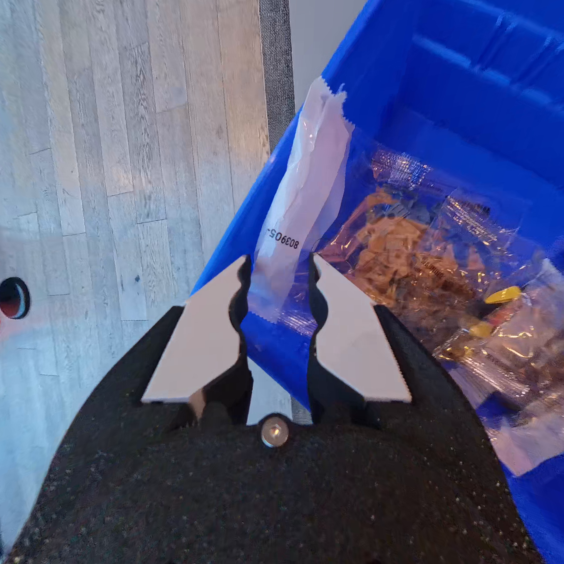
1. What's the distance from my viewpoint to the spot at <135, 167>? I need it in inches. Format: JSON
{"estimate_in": 42.8}
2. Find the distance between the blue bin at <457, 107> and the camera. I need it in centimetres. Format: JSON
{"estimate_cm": 16.2}
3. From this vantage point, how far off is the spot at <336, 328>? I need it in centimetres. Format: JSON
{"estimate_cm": 8.5}
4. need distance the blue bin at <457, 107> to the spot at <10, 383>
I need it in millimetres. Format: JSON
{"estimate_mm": 2335}
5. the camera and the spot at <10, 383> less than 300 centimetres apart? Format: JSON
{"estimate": true}
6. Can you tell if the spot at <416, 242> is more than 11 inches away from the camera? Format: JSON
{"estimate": false}
